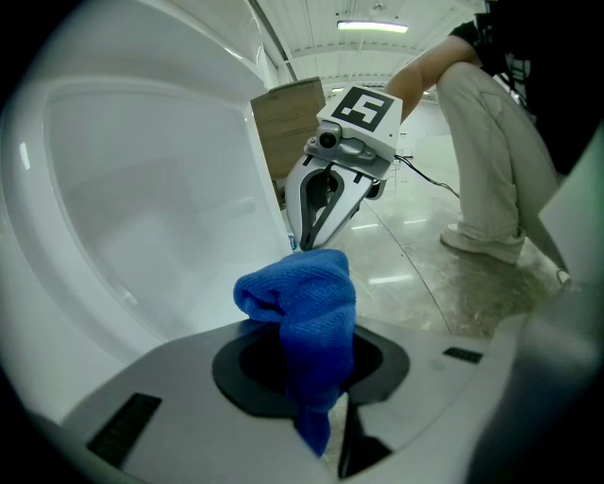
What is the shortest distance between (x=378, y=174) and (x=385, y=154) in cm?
2.3

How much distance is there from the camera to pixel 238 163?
0.21m

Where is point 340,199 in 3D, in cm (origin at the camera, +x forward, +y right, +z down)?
(14.2, 3.8, -4.3)

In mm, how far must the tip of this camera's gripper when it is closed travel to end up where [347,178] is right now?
132

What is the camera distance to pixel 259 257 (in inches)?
11.80

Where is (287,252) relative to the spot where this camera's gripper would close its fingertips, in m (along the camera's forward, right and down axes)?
(0.193, -0.043, -0.028)

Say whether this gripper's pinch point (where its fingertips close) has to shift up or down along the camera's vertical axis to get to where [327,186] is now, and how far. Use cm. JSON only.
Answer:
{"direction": "up", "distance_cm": 12.3}

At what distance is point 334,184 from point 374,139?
2.75 inches

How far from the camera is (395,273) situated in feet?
0.99

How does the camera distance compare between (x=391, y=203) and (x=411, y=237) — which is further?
(x=391, y=203)

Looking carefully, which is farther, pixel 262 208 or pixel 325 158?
pixel 262 208

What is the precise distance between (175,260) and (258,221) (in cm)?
17.0

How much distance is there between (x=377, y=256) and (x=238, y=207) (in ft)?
1.20

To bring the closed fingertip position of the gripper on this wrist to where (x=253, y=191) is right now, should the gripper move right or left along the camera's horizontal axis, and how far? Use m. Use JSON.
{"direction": "left", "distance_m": 0.096}

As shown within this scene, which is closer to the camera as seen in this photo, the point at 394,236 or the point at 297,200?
the point at 297,200

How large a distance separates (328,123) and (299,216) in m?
0.11

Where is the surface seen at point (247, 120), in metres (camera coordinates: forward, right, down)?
(0.176, -0.088, -0.189)

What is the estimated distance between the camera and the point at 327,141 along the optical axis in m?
0.13

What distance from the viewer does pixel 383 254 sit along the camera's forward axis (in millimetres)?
367

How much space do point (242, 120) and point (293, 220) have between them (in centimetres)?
18.7

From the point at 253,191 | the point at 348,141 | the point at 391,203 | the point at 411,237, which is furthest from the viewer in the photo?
the point at 391,203

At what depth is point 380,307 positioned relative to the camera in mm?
244

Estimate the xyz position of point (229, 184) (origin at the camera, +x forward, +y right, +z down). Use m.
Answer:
(0.231, -0.133, -0.101)

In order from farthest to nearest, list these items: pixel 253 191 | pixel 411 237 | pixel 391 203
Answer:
1. pixel 391 203
2. pixel 411 237
3. pixel 253 191

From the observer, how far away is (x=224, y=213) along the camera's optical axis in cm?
25.3

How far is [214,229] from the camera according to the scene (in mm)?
264

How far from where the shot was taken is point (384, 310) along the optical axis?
23.7cm
